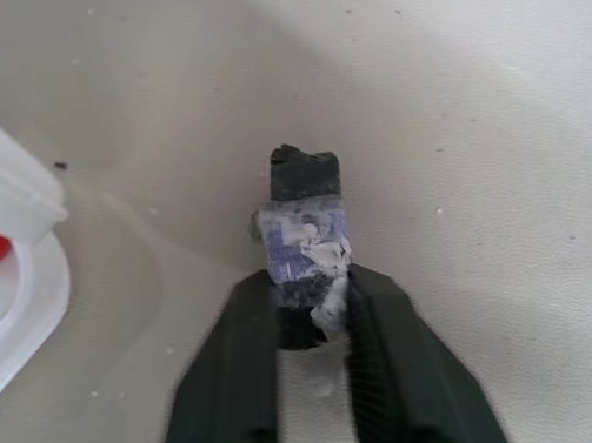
Q: How far into the scene is the spot at pixel column 86, row 121, counting from the camera? Reply in plain English.
A: Its depth is about 0.106 m.
Q: Estimate the real-world distance between the spot at pixel column 531, row 270 and the spot at pixel column 387, row 100. Reply in plain English.
A: Straight line: 0.050 m.
Q: how far away is the spot at pixel column 474, row 266 from the camera in this shot
Reply in plain English.
A: About 0.104 m from the camera.
Q: How far is the spot at pixel column 387, row 100 from me, looking through this camera? Reply in plain English.
A: 0.111 m.
Q: More than 0.3 m between the camera and the spot at pixel column 407, row 76? Reply YES or NO.
A: NO
Q: The spot at pixel column 449, row 22 and the spot at pixel column 407, row 76: distance? Reply in plain English.
A: roughly 0.018 m
Q: Find the distance between the spot at pixel column 449, row 22 and the camera. Reply in plain English.
A: I'd say 0.115 m.
Q: Find the distance between the spot at pixel column 86, row 121 and the spot at pixel column 587, row 42. Reply in plain English.
A: About 0.121 m, straight-line.
